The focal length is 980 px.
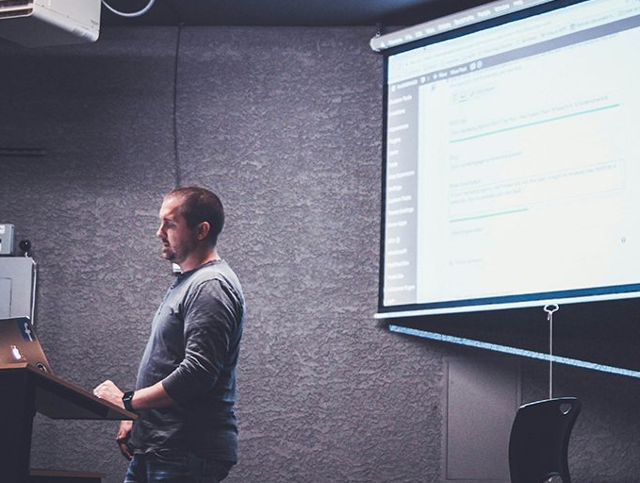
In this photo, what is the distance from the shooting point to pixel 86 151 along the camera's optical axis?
474cm

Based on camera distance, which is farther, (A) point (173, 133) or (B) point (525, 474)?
(A) point (173, 133)

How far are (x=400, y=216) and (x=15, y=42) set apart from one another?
6.13 ft

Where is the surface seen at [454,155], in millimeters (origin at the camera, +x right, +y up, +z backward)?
(568, 364, -4130)

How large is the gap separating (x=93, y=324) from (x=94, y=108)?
40.8 inches

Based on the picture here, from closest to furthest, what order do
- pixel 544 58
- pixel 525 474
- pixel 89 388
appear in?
1. pixel 525 474
2. pixel 544 58
3. pixel 89 388

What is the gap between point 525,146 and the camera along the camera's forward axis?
12.7 feet

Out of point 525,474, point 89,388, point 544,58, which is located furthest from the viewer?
point 89,388

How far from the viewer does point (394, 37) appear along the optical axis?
440cm

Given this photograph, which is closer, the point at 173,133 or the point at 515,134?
the point at 515,134

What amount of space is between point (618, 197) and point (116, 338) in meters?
2.37

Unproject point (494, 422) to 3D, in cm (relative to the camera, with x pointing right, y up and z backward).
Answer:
(76, -78, -423)

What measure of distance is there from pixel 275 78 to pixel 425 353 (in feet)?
4.83

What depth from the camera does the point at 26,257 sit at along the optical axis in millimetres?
4616

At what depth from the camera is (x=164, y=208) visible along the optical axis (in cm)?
302

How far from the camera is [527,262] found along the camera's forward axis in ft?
12.5

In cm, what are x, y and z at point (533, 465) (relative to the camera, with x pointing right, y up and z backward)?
(68, -72, -312)

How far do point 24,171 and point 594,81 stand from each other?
2.69 metres

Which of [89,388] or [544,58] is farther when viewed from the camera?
[89,388]

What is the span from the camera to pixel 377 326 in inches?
174

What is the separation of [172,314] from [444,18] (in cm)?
203

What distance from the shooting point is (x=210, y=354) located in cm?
275

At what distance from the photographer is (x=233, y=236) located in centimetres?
459
